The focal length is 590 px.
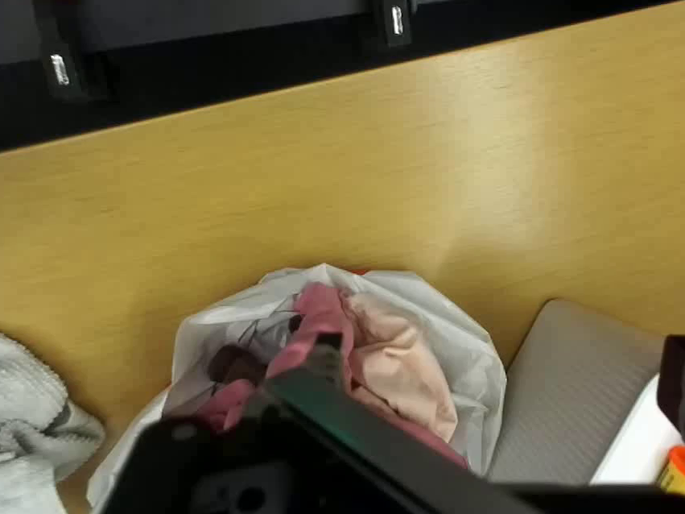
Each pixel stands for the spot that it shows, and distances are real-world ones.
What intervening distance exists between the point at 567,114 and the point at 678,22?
115mm

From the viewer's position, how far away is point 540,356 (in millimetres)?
504

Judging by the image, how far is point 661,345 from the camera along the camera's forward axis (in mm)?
412

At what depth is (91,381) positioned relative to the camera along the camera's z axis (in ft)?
1.566

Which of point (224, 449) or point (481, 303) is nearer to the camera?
point (224, 449)

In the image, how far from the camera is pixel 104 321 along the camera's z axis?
0.463 m

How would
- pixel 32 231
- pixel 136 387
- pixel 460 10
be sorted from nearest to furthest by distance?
pixel 32 231 < pixel 136 387 < pixel 460 10

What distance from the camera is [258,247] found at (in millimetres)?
465

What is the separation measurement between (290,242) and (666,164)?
1.096ft

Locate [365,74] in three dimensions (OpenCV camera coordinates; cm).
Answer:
(1.7, -13.4, 43.7)

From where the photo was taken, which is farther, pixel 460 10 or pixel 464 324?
pixel 460 10

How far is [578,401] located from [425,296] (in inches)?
5.65

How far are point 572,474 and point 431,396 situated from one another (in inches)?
4.60

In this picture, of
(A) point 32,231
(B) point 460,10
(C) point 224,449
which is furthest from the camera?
(B) point 460,10

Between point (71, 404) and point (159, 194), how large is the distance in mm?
178

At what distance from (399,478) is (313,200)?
38.4 cm

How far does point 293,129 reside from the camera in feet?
1.445

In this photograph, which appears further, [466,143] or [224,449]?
[466,143]

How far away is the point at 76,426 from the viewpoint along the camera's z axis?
0.472 meters

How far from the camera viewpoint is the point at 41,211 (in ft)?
1.415

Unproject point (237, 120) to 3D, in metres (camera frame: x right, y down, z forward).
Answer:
(-0.074, -0.097, 0.433)

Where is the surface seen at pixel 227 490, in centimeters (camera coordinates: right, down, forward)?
(-2.0, 4.2, 10.6)

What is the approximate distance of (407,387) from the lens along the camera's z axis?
426mm
